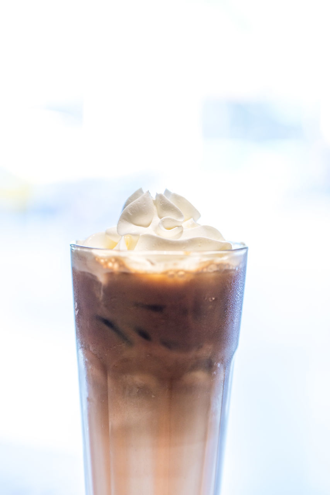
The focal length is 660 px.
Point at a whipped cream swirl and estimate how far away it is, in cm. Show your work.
Pixel: (158, 226)
Opposite edges: (78, 243), (231, 244)
Span in pixels = sqrt((231 - 78)^2 + (244 - 243)^2) = 153 px
Physical span: about 7.4 cm
Depth = focal length * physical span / span in pixels = 660 * 7.4 / 153 = 31.9 cm
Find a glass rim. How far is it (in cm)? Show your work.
Pixel: (163, 252)
Opposite edges: (71, 249), (246, 249)
Span in pixels = 246 - 71 = 175 px
Physical span: about 7.7 cm
Depth = focal length * physical span / span in pixels = 660 * 7.7 / 175 = 29.0 cm
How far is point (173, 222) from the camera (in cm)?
31.6
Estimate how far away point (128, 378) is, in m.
0.30
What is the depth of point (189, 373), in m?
0.30
